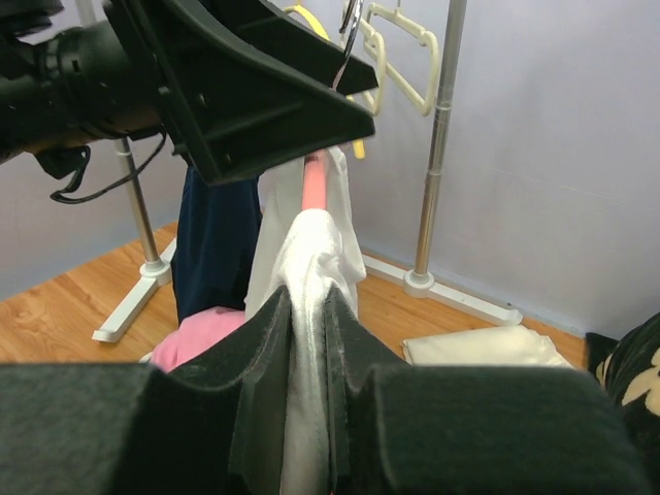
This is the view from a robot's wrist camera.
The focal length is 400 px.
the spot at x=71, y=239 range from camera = 83.2 cm
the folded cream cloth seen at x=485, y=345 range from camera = 63.2 cm
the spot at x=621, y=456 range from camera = 3.0 cm
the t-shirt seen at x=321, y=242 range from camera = 14.5 cm
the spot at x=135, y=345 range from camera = 63.6 cm
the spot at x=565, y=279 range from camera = 68.9 cm
